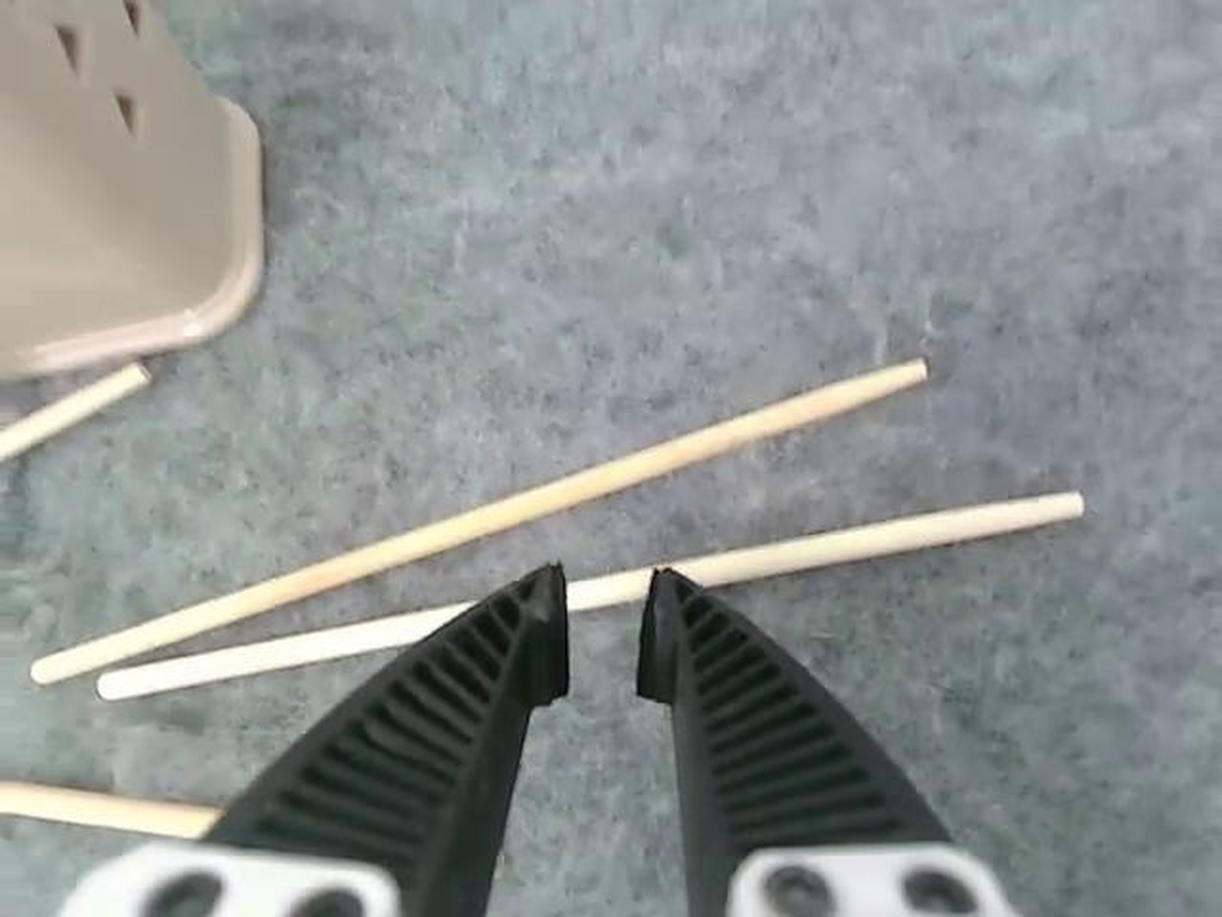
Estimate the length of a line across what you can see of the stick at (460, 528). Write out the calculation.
Physical size ≈ 19.3 cm
Endpoints: (34, 677), (925, 368)
Size in pixels = √((925 - 34)² + (677 - 368)²) = 943 px
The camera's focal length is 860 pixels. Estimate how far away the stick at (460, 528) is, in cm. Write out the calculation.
Depth = focal length × physical size / size in pixels = 860 × 19.3 / 943 = 17.6 cm
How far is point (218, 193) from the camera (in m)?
0.200
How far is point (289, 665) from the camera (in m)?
0.172
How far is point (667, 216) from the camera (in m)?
0.198
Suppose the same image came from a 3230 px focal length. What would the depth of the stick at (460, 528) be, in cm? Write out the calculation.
Depth = focal length × physical size / size in pixels = 3230 × 19.3 / 943 = 66.1 cm
